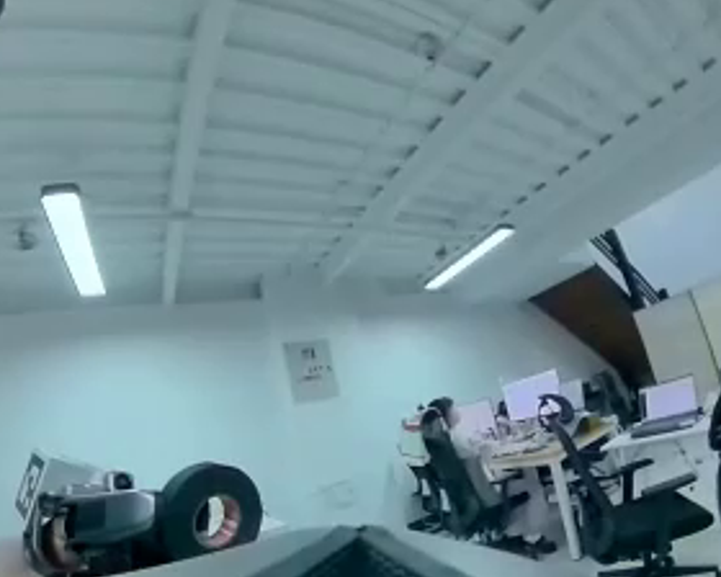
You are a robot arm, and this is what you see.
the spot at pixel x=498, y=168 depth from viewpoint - 10.6 ft
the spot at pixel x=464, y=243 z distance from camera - 14.5 ft
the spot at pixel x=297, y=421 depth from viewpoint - 11.5 ft
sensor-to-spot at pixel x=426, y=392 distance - 14.2 ft
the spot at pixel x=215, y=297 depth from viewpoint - 12.7 ft
